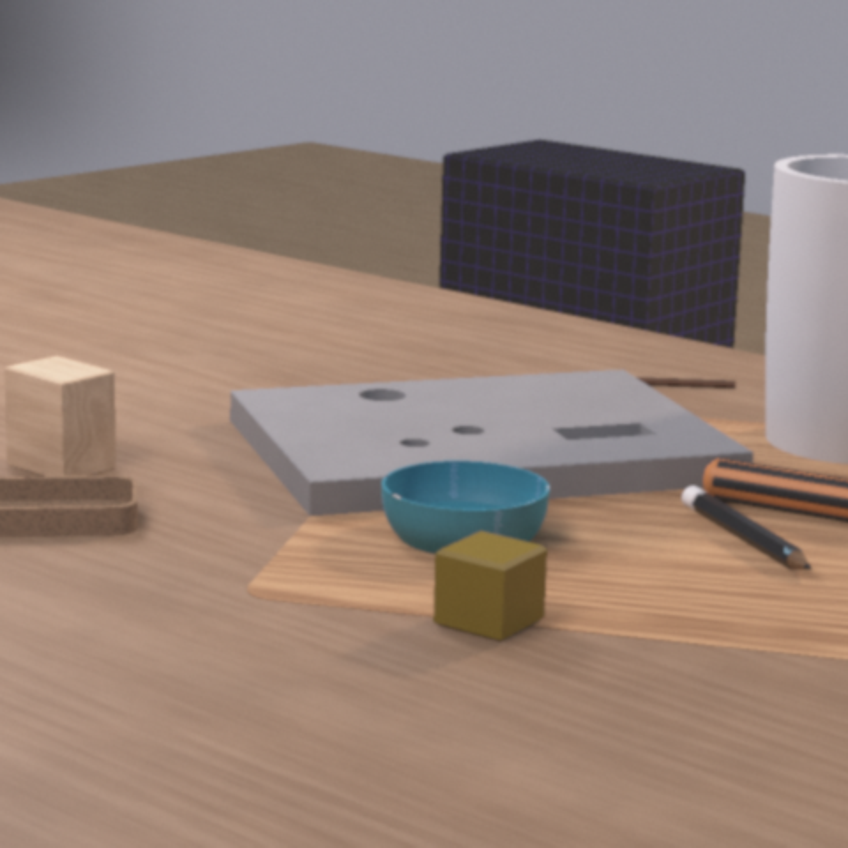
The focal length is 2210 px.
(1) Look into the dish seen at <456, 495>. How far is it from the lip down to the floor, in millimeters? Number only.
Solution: 15
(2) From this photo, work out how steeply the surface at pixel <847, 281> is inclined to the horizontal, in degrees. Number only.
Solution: 89
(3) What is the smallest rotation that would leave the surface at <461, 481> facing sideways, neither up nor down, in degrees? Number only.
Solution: 10
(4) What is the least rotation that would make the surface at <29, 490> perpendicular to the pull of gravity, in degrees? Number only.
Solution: 90
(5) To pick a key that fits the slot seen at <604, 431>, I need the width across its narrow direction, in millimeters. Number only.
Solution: 18
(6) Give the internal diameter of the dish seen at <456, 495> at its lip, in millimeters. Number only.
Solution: 59
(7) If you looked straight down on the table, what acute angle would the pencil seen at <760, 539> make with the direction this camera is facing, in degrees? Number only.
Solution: 22
